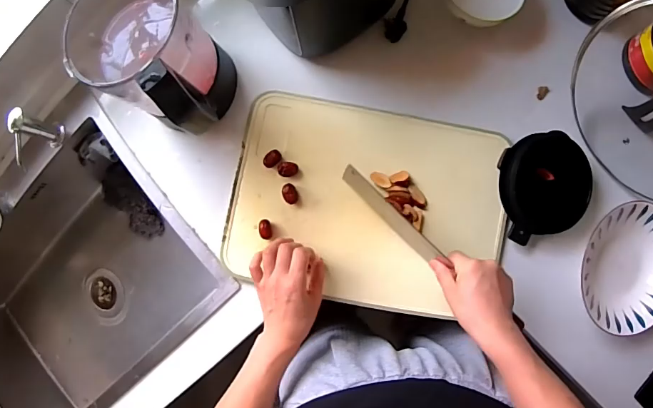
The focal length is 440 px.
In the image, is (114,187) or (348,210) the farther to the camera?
(114,187)

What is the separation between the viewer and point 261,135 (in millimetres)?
625

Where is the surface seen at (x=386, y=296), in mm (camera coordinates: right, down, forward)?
(80, 128, 592)

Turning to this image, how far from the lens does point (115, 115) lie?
649 mm

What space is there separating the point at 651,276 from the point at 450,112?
0.420 m

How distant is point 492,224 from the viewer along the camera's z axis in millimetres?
593

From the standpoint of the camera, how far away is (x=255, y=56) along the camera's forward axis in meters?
0.637

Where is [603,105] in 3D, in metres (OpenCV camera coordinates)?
(0.461, -0.150, 0.614)

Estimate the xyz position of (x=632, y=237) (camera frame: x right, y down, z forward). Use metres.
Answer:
(0.470, 0.069, 0.562)

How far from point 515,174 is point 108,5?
2.235 ft

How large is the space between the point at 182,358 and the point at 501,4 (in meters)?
0.725

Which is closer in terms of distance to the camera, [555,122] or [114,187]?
[555,122]

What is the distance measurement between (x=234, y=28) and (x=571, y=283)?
0.664 meters

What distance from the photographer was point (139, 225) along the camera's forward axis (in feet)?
2.683

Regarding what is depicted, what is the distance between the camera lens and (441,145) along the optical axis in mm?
603

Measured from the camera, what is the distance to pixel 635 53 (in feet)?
1.822

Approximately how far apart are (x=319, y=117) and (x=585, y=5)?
468 millimetres

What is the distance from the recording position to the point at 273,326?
0.545 m

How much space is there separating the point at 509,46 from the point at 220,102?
44.5 centimetres

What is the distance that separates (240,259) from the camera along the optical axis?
2.032ft
